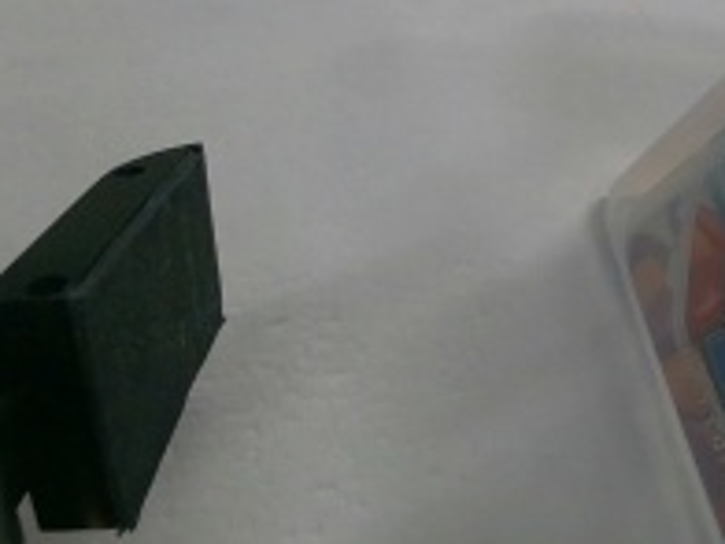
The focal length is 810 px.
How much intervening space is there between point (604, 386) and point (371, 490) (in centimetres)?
5.0

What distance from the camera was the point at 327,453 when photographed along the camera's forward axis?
12.7 cm

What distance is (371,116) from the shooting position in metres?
0.16

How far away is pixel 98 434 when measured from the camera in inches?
2.94

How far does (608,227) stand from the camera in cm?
16.6

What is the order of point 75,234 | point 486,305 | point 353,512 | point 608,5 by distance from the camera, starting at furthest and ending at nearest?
point 608,5 > point 486,305 > point 353,512 > point 75,234

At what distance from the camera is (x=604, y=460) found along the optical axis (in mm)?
142

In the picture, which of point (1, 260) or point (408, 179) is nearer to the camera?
point (1, 260)

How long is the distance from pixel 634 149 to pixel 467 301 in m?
0.06

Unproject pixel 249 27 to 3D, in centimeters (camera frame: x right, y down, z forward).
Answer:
(-2.2, -4.9, 15.9)

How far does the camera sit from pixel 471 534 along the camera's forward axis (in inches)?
5.04

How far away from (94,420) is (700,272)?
10.0 centimetres

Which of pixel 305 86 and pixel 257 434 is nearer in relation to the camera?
pixel 257 434

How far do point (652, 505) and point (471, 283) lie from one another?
51 mm

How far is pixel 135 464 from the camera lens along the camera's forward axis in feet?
0.27

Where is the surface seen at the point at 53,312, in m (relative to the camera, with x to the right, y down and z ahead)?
(-0.026, 0.003, 0.070)

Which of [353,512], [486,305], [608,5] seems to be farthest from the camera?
[608,5]

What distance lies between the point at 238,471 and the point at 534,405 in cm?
5.3

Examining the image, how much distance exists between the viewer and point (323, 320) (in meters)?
0.14

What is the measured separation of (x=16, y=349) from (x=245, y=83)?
9.2 cm

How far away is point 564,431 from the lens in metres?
0.14

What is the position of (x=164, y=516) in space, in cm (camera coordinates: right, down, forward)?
(-2.7, 3.4, 11.6)
